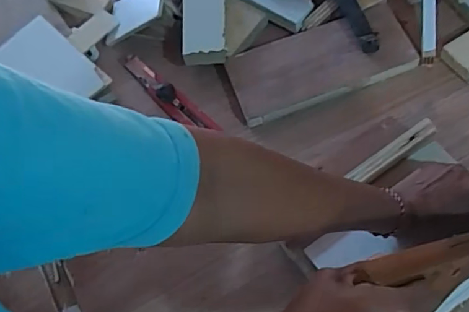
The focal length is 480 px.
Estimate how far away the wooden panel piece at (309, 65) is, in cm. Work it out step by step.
Edges: (235, 95), (405, 32)
Physical span ≈ 21.2 cm
Span in the image = √((405 - 235)² + (95 - 32)²) = 181 px
Depth = focal length · physical span / span in the image = 480 · 21.2 / 181 = 56.2 cm
